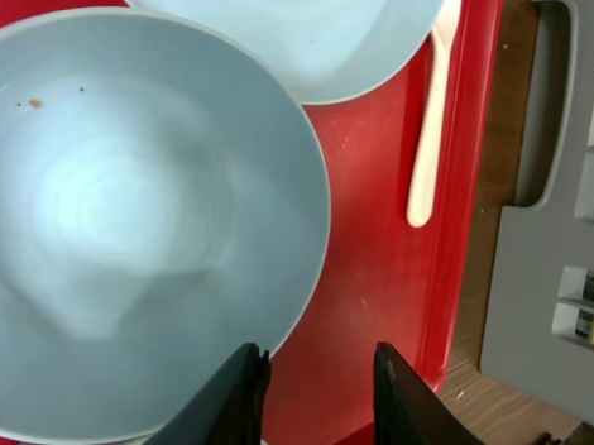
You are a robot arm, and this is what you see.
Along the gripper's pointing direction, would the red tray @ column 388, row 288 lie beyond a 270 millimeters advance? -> no
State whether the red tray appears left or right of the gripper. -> Looks like right.
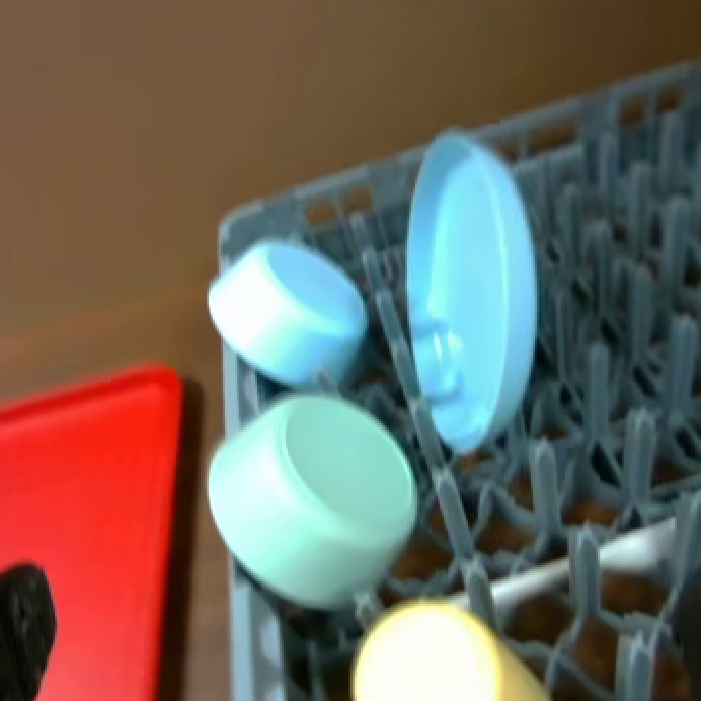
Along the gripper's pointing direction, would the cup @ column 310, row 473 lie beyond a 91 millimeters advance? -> yes
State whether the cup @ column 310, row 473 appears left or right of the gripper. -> Looks like left.
